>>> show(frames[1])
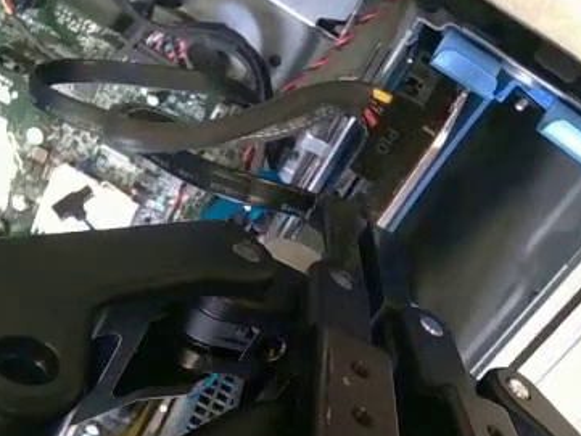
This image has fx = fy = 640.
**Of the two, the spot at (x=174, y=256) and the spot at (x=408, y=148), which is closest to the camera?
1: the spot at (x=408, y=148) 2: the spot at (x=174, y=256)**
2

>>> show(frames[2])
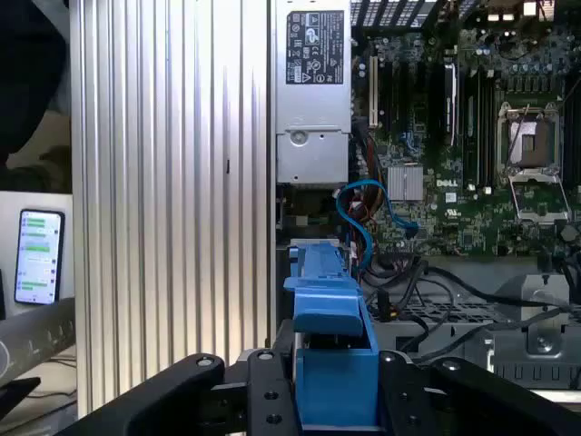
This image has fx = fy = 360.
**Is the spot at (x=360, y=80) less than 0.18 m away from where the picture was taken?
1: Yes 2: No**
2

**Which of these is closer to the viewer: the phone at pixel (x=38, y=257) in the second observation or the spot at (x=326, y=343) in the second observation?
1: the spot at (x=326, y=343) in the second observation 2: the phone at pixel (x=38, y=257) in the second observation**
1

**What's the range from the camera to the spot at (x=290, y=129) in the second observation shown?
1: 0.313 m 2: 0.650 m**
1

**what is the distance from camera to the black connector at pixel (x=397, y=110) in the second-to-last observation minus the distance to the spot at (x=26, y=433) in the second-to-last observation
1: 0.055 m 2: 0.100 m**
2

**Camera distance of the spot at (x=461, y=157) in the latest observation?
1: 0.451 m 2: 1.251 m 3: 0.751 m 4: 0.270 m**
1

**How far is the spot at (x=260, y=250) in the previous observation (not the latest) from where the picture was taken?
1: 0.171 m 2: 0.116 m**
2

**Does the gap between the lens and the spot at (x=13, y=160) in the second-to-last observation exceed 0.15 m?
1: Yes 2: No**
1

